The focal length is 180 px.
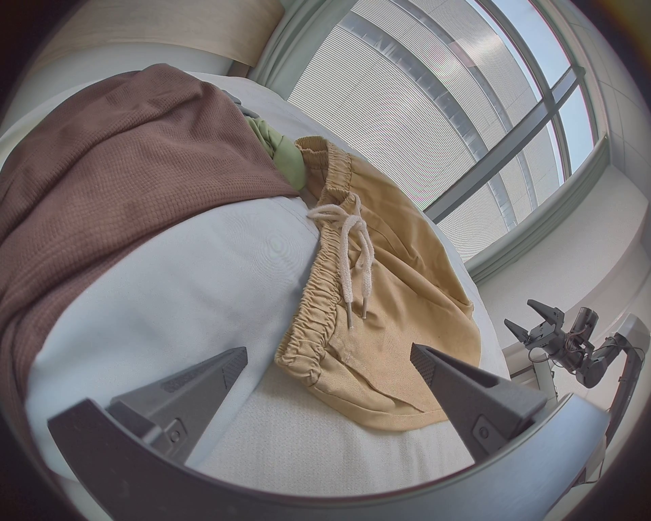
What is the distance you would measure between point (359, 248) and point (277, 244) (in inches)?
3.16

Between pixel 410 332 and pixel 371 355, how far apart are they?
0.096 metres

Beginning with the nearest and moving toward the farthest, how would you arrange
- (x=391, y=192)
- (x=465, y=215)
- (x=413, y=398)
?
(x=413, y=398)
(x=391, y=192)
(x=465, y=215)

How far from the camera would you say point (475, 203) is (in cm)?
112.6

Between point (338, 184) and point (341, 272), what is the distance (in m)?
0.100

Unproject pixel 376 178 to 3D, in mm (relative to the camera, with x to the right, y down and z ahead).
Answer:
(60, -98, 192)

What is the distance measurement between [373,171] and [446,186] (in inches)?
55.46

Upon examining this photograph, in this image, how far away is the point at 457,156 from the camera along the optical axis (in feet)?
3.186

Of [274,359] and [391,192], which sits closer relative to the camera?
[274,359]

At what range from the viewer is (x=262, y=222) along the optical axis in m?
0.114

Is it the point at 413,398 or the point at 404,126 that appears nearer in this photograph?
the point at 413,398

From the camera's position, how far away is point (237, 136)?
13.9 cm

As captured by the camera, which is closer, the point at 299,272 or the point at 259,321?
the point at 259,321

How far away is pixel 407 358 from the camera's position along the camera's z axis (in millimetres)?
172

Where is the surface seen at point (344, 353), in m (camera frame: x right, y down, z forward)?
(0.014, 0.065, 0.115)

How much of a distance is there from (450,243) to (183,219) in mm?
1579

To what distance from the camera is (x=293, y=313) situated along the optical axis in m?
0.114

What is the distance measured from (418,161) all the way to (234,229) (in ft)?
4.454

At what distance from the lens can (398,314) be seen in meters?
0.195

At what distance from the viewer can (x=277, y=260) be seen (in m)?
0.111

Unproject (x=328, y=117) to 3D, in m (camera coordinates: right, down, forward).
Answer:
(0.019, -0.859, 0.873)

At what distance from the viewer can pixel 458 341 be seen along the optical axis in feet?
0.762

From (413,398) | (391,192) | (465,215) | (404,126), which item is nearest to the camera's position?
(413,398)
